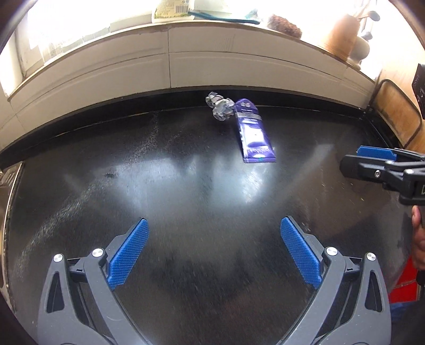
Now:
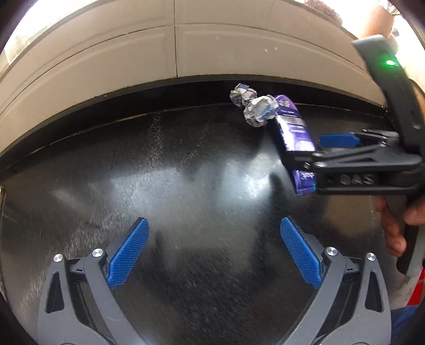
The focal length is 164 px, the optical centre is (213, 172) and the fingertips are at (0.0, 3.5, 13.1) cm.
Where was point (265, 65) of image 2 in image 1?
[236, 77]
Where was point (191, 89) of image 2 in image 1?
[180, 96]
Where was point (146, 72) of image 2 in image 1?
[146, 84]
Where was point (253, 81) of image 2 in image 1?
[224, 90]
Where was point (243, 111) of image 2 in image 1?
[213, 110]
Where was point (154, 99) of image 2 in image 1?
[153, 103]
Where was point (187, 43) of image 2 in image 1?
[177, 65]
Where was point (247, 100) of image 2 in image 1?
[214, 103]
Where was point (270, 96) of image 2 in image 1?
[228, 99]
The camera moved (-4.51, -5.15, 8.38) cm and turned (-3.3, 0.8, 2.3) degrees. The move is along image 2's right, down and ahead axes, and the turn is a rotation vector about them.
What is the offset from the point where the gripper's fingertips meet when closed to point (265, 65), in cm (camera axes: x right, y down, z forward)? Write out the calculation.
Match in image 1: (236, 77)
Lens distortion: too large to triangulate
Depth by eye ≈ 18.9 cm
Right of the camera ≈ 7.5 cm
Down from the camera ≈ -15.3 cm
From the fingertips = (right, down, depth) − fingertips = (7.5, -15.3, 18.9) − (0.0, 3.5, 13.1) = (7.5, -18.8, 5.8) cm
Between the fingers? no
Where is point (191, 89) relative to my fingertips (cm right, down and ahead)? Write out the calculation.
Match in image 1: (180, 96)
Lens distortion: too large to triangulate
Depth by eye ≈ 18.9 cm
Right of the camera ≈ -2.8 cm
Down from the camera ≈ -10.6 cm
From the fingertips = (right, down, depth) − fingertips = (-2.8, -10.6, 18.9) − (0.0, 3.5, 13.1) = (-2.8, -14.1, 5.8) cm
Between the fingers? no
